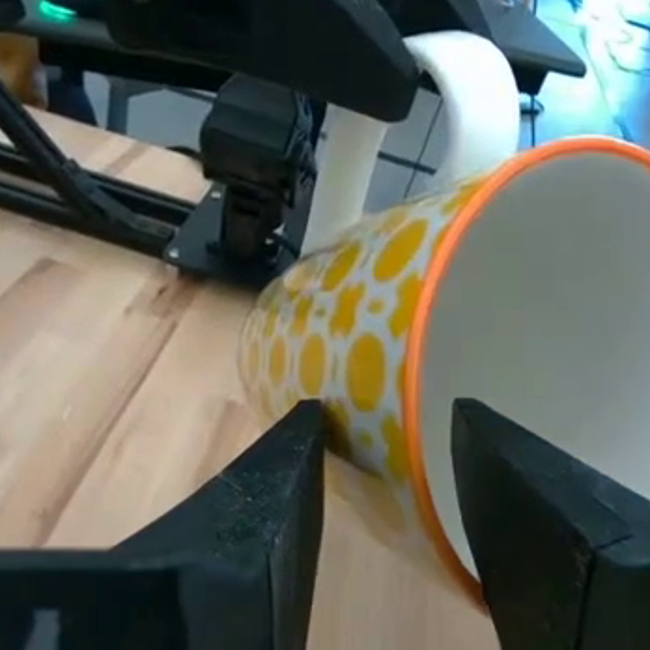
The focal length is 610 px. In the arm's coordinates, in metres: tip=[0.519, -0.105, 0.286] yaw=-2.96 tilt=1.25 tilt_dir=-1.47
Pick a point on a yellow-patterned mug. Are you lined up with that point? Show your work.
Yellow-patterned mug: pixel (535, 294)
Spot straight below the gripper: (395, 420)
Error right in the picture ≈ 0.036 m
Error up in the picture ≈ 0.042 m
Picture right, in the arm's axes = (cos(yaw), sin(yaw)) = (cos(-2.96), sin(-2.96)) = (-0.984, -0.181)
Picture up, in the arm's axes = (-sin(yaw), cos(yaw)) = (0.181, -0.984)
Move = error right × picture right + error up × picture up = 0.036 × (-0.984, -0.181) + 0.042 × (0.181, -0.984) = (-0.028, -0.048) m
Goal = tip + move = (0.519, -0.105) + (-0.028, -0.048) = (0.491, -0.153) m
Distance to move = √((-0.028)² + (-0.048)²) = 0.056 m
Lined up (within 0.02 m)? 0.056 ≥ 0.02, so no
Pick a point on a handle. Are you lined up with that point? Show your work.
Handle: pixel (460, 58)
Spot straight below the gripper: (395, 420)
Error right in the picture ≈ -0.001 m
Error up in the picture ≈ 0.042 m
Picture right, in the arm's axes = (cos(yaw), sin(yaw)) = (cos(-2.96), sin(-2.96)) = (-0.984, -0.181)
Picture up, in the arm's axes = (-sin(yaw), cos(yaw)) = (0.181, -0.984)
Move = error right × picture right + error up × picture up = -0.001 × (-0.984, -0.181) + 0.042 × (0.181, -0.984) = (0.009, -0.041) m
Goal = tip + move = (0.519, -0.105) + (0.009, -0.041) = (0.528, -0.146) m
Distance to move = √(0.009² + (-0.041)²) = 0.042 m
Lined up (within 0.02 m)? 0.042 ≥ 0.02, so no
